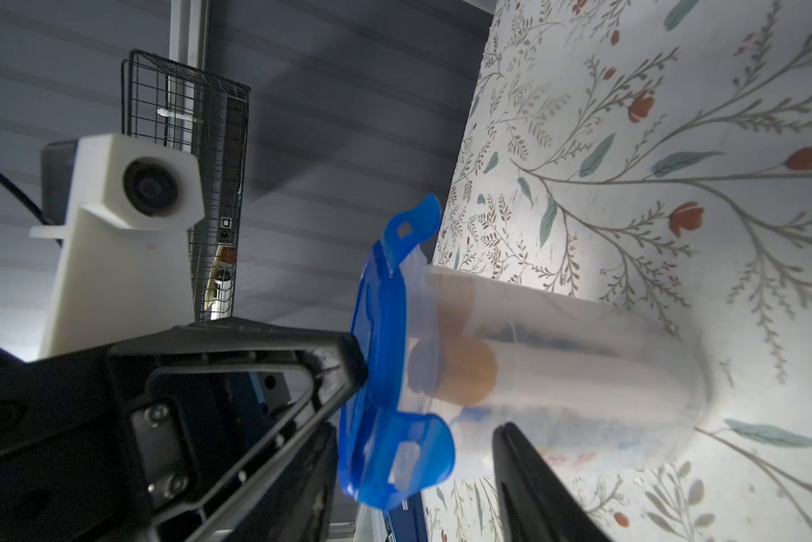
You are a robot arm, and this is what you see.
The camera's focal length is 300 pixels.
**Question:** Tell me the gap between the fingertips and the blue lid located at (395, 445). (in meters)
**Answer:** 0.015 m.

